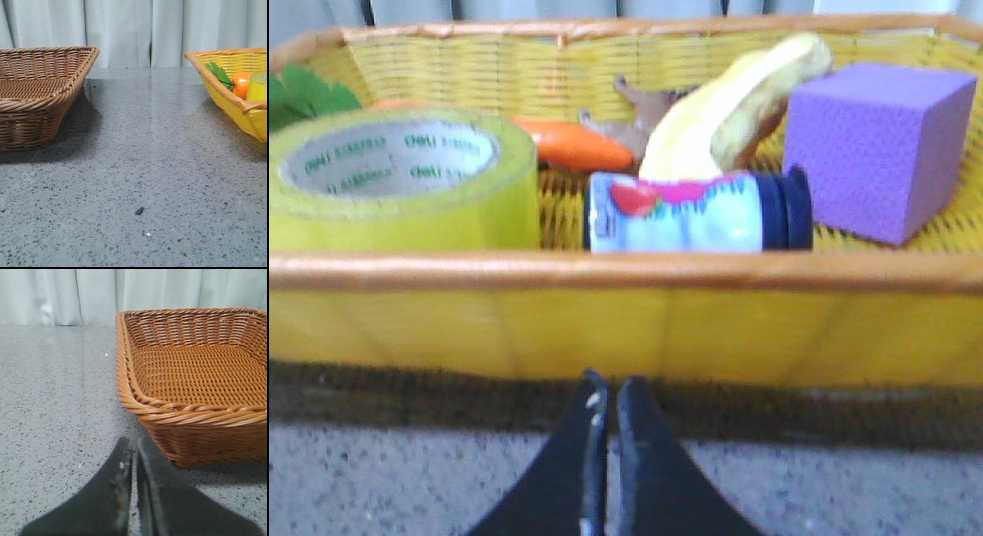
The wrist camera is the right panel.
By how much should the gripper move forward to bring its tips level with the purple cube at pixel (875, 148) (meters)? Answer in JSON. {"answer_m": 0.152}
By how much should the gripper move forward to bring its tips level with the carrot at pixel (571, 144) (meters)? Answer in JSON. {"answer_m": 0.213}
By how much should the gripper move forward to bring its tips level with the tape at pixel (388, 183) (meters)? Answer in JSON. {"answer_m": 0.175}
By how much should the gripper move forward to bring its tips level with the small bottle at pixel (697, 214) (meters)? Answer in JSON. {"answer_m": 0.101}
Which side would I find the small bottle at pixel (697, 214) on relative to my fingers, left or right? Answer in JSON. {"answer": "right"}
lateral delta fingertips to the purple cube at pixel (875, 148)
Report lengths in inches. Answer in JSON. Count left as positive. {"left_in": -4.6}
